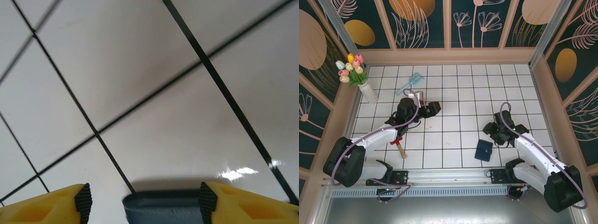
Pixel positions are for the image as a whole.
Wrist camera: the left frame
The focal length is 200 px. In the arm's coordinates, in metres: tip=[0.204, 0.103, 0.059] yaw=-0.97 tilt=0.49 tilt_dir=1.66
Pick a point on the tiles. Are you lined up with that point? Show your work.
Tiles: pixel (180, 109)
Going straight down, the gripper lands at: (174, 154)
Gap right in the picture ~ 0.004 m
Gap up in the picture ~ 0.032 m
Picture right, in the arm's axes = (cos(yaw), sin(yaw)) = (cos(-0.97), sin(-0.97)) = (0.565, -0.825)
Picture up, in the arm's axes = (-sin(yaw), cos(yaw)) = (0.825, 0.565)
Move = gap right * picture right + gap up * picture up = 0.004 * (0.565, -0.825) + 0.032 * (0.825, 0.565) = (0.029, 0.015) m
Target = tip + move = (0.204, 0.103) + (0.029, 0.015) = (0.233, 0.118) m
Distance to move = sqrt(0.029**2 + 0.015**2) = 0.033 m
Lined up (within 0.02 m)? 0.033 >= 0.02, so no
